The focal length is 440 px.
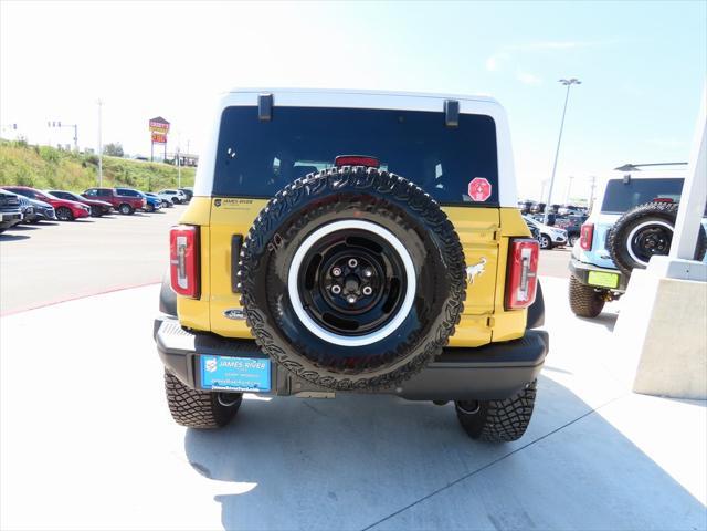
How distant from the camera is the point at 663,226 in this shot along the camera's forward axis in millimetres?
4785

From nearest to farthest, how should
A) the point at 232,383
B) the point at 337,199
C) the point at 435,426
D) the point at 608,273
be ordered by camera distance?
the point at 337,199 < the point at 232,383 < the point at 435,426 < the point at 608,273

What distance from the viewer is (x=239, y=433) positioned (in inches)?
115

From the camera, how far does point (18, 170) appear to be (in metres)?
36.7

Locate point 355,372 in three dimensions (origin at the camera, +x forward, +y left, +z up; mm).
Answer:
(1861, -7, -449)

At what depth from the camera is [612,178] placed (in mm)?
5941

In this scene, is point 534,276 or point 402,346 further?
point 534,276

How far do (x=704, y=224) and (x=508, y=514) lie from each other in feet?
14.0

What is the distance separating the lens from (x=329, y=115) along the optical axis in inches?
92.2

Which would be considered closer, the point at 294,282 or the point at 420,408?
the point at 294,282

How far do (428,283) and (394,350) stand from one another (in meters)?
0.32

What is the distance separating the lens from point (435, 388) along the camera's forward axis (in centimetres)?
217

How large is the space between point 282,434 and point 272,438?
0.08 meters

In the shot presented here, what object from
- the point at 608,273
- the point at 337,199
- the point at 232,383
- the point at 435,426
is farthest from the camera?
the point at 608,273

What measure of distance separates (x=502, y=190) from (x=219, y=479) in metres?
2.18

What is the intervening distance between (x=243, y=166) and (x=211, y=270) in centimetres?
56

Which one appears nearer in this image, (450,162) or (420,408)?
(450,162)

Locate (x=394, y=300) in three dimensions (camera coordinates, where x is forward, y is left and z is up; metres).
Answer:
(1.97, -0.18, -0.15)

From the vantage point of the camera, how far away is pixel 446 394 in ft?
7.18

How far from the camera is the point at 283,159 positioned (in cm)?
232

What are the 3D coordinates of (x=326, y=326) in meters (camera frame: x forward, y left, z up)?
(1.94, 0.12, -0.27)

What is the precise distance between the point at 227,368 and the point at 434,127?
163 cm

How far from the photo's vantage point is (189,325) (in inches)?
90.0
